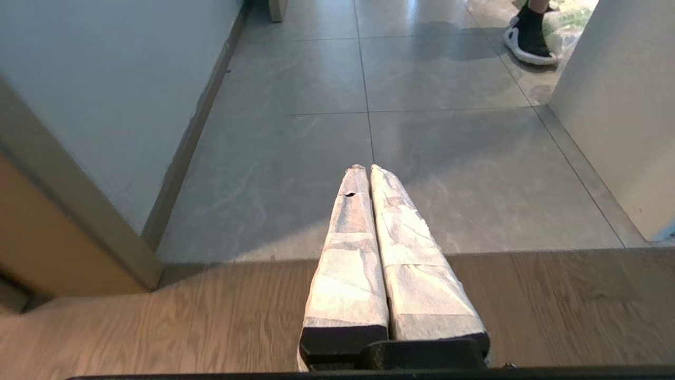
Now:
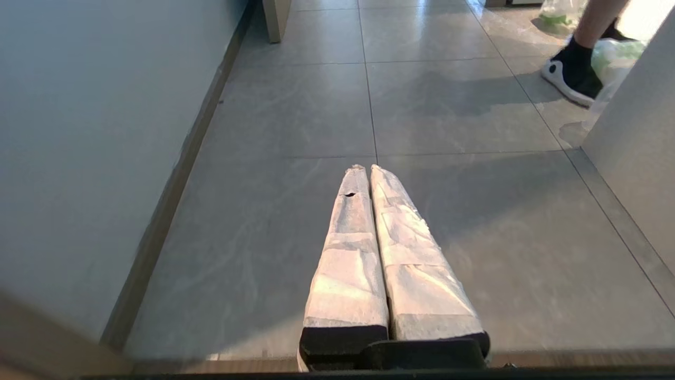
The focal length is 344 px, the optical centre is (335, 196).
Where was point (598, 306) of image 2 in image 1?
[552, 221]
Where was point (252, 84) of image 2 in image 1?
[256, 57]
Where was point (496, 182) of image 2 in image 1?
[472, 132]
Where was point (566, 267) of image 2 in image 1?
[527, 194]
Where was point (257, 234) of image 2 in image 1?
[264, 173]
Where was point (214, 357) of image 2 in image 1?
[230, 260]
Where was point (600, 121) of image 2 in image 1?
[561, 82]
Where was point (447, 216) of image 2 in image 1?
[428, 157]
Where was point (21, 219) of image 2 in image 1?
[85, 127]
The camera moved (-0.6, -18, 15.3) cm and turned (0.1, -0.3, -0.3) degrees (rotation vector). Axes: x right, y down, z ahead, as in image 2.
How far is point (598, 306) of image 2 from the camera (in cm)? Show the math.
In image 1: (552, 221)
Lens distortion: small
Without the rotation = (552, 221) rotated by (-0.1, 0.3, 0.3) degrees = (554, 223)
Parallax in y = 223 - 306 = -83 px
Pixels from centre = 223 - 196 = 27 px
Depth = (focal length · move down - pixels from centre · move ahead) / parallax = (344 · (-18) - 27 · 15.3) / (-83) = (-6192 - 413.1) / (-83) = -6605.1 / (-83) = 79.6 cm
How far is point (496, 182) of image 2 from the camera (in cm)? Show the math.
In image 1: (472, 132)
Lens distortion: small
Without the rotation = (472, 132) rotated by (-0.1, 0.3, 0.3) degrees = (474, 133)
Parallax in y = 133 - 182 = -49 px
Pixels from centre = 133 - 196 = -63 px
Depth = (focal length · move down - pixels from centre · move ahead) / parallax = (344 · (-18) - (-63) · 15.3) / (-49) = (-6192 - (-963.9)) / (-49) = -5228.1 / (-49) = 106.7 cm
